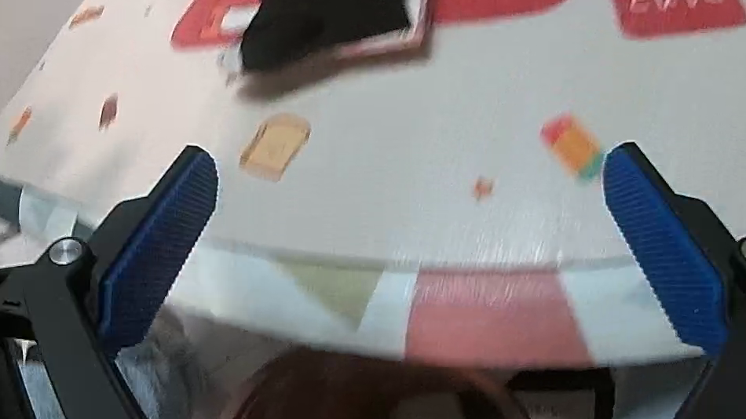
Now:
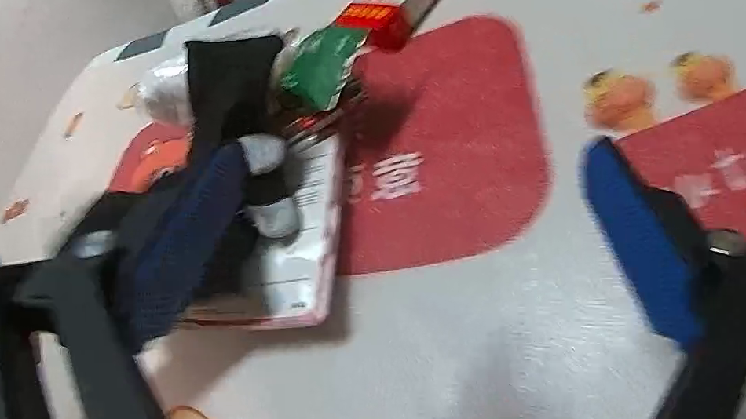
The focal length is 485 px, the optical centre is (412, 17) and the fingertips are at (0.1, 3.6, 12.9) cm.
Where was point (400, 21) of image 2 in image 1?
out of view
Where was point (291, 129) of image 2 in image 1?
out of view
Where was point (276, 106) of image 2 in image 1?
out of view
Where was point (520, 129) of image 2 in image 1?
out of view
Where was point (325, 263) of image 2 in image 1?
[421, 13]
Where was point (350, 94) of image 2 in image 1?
out of view
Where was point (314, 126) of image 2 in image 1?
out of view
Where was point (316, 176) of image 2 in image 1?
out of view
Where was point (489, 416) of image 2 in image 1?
[530, 104]
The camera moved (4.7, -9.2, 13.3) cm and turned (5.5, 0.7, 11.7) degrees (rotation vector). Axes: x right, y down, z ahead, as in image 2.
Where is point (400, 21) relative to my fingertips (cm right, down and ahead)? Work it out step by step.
Same point in image 1: out of view, so can't triangulate
Estimated depth ~ 35.3 cm
Right of the camera = (x - centre x) * depth / focal length = (400 - 412) * 35.3 / 485 = -0.9 cm
Down from the camera = (y - centre y) * depth / focal length = (21 - 17) * 35.3 / 485 = 0.3 cm
From the fingertips = (right, down, depth) - fingertips = (-0.9, 0.3, 35.3) - (0.1, 3.6, 12.9) = (-1.0, -3.3, 22.4) cm
Would closing now pinch that exact spot? no
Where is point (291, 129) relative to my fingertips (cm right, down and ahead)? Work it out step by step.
Same point in image 1: out of view, so can't triangulate
Estimated depth ~ 28.1 cm
Right of the camera ~ -7.3 cm
Down from the camera ~ 6.8 cm
From the fingertips = (right, down, depth) - fingertips = (-7.3, 6.8, 28.1) - (0.1, 3.6, 12.9) = (-7.4, 3.2, 15.2) cm
Would closing now pinch that exact spot? no
